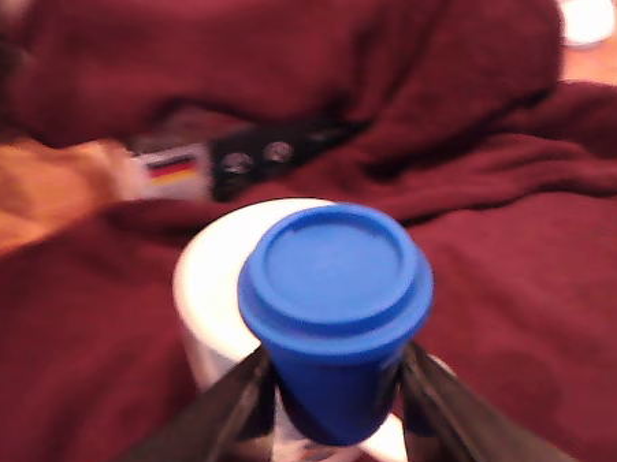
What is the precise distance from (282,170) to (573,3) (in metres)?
0.359

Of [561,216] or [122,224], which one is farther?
[561,216]

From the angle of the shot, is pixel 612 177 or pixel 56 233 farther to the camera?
pixel 612 177

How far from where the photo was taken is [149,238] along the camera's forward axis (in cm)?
33.0

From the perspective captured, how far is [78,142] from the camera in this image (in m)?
0.332

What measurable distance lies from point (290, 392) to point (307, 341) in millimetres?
22

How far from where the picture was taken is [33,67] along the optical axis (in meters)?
0.319

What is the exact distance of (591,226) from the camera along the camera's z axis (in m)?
0.365

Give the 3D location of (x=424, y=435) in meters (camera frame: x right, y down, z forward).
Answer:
(0.019, 0.033, 0.100)

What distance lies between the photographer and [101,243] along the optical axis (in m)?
0.321

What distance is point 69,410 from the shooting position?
0.253m

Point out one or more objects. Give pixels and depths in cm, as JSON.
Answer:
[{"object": "dark-red fleece cloth", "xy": [605, 274], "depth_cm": 33.4}, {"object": "white coffee cup", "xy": [226, 301], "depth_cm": 20.7}, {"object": "blue coffee capsule", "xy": [337, 315], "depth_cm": 10.1}]

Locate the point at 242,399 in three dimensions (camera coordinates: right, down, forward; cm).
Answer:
(-1.1, 2.8, 10.1)

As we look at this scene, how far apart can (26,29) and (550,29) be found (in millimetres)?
293

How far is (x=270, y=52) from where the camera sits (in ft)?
1.009

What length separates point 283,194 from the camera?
13.74 inches

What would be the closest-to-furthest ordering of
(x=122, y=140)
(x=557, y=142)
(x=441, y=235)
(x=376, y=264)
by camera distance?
(x=376, y=264) → (x=122, y=140) → (x=441, y=235) → (x=557, y=142)

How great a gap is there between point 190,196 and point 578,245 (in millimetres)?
220
